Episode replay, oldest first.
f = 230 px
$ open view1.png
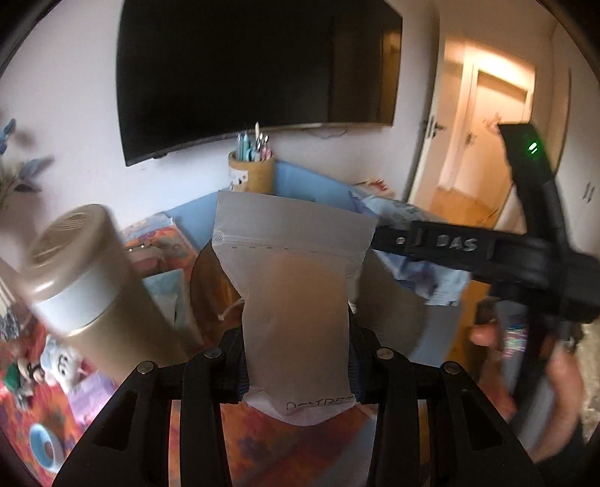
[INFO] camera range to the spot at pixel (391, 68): 23.8 inches
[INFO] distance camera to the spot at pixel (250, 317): 3.6 inches
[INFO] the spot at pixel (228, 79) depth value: 12.3 inches
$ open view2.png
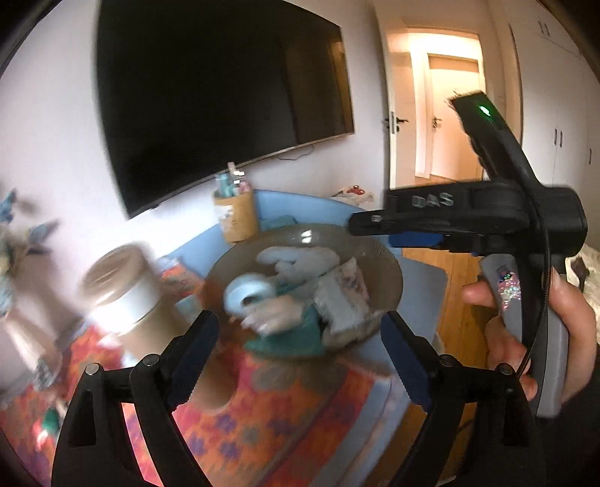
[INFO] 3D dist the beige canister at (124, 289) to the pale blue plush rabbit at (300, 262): 10.7 inches
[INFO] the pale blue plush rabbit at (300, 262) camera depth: 14.2 inches
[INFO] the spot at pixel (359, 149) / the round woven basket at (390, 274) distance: 45.5 inches
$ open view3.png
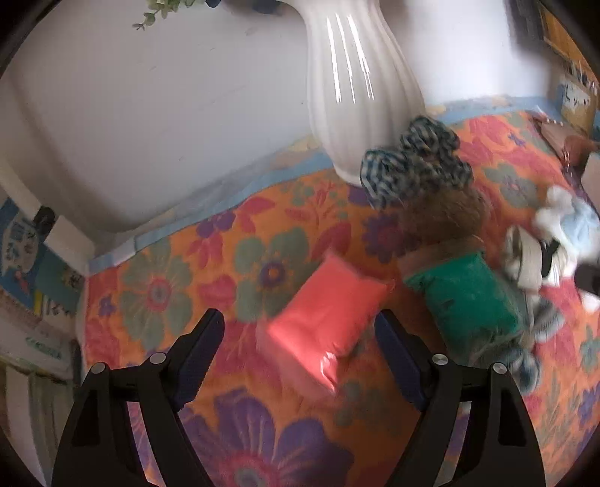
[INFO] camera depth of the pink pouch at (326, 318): 4.5 inches
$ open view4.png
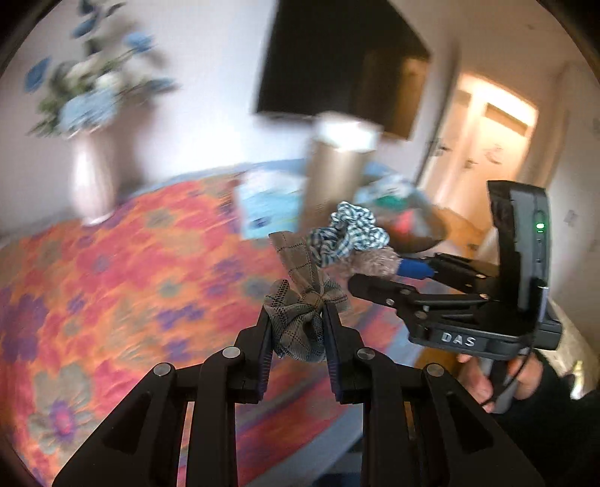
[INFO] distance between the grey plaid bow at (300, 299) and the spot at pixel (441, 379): 3.3 inches
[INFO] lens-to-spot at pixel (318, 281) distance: 5.3 inches
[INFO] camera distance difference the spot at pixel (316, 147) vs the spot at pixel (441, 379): 6.9 inches
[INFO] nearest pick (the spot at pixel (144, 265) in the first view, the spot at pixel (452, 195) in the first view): the spot at pixel (144, 265) in the first view
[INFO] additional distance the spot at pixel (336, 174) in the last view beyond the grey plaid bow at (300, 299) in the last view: 4.3 inches
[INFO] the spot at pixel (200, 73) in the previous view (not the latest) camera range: 6.7 inches
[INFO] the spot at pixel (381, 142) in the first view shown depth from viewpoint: 40.4 inches
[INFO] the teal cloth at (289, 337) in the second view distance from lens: 9.5 inches
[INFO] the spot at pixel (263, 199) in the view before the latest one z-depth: 8.3 inches
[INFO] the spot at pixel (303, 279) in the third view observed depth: 6.2 inches
